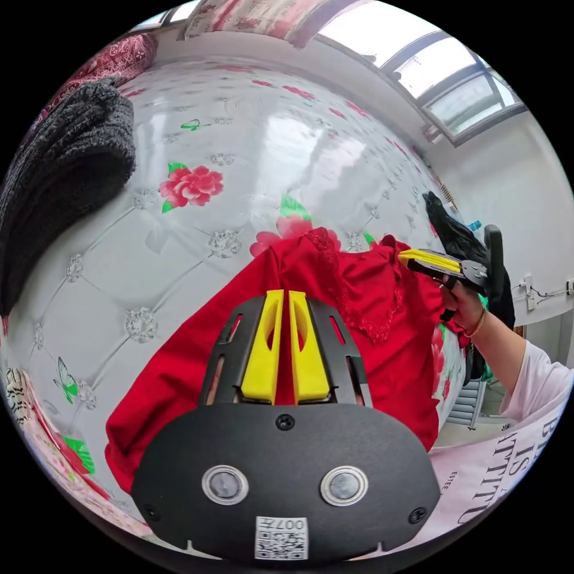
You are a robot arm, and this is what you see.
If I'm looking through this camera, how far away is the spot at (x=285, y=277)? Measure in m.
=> About 0.16 m from the camera.
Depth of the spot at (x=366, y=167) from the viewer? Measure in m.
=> Around 0.32 m.
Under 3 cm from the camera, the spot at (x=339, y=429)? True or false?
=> False.
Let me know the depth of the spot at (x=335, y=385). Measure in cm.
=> I'd estimate 6 cm.
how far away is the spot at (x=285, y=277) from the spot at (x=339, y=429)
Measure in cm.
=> Around 13 cm.
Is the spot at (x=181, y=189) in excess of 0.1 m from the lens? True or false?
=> True.
